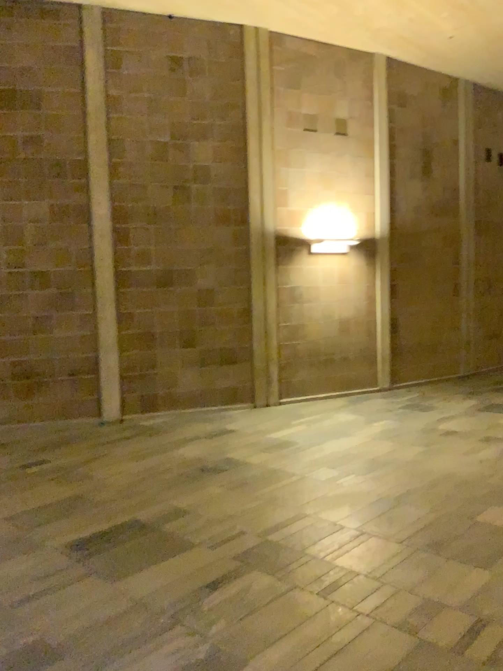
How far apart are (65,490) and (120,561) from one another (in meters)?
1.32

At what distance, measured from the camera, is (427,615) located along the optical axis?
8.14ft

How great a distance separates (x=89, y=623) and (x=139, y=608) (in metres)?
0.23

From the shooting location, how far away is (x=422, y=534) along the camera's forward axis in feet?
10.8

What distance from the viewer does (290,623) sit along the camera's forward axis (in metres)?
2.45

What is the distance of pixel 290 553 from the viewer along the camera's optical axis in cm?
312

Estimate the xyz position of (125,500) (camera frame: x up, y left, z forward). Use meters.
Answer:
(-1.23, 0.89, 3.98)

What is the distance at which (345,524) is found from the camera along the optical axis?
11.4 feet

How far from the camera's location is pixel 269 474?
445cm

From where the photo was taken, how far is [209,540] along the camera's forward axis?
3.32 m

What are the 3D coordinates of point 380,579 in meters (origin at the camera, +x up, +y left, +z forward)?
(-1.26, -0.65, 2.80)

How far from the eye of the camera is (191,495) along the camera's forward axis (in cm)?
405

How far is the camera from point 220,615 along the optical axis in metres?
2.53

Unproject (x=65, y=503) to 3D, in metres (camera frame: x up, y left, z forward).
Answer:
(-1.23, 1.30, 3.94)
